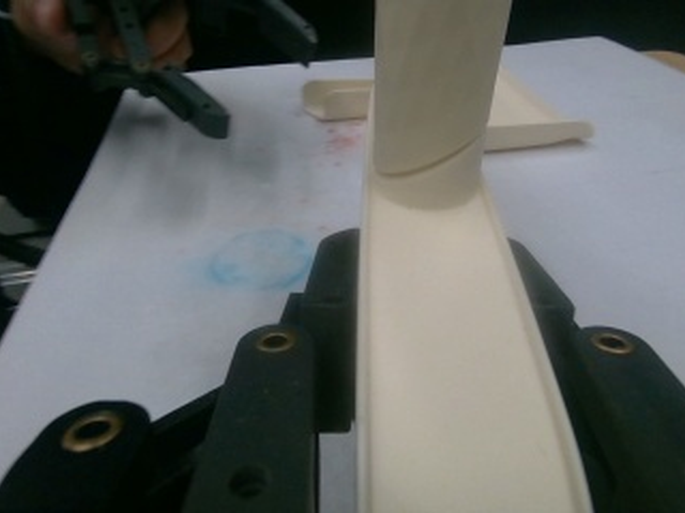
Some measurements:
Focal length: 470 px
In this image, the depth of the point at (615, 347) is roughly 0.069 meters.
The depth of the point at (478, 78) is 0.088 meters.
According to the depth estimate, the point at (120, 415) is 0.064 meters from the camera.
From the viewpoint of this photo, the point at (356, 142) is 0.317 meters away.
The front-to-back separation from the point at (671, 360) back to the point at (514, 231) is 0.066 meters.
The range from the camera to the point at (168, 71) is 0.236 meters.
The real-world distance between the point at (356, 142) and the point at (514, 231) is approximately 0.133 meters.
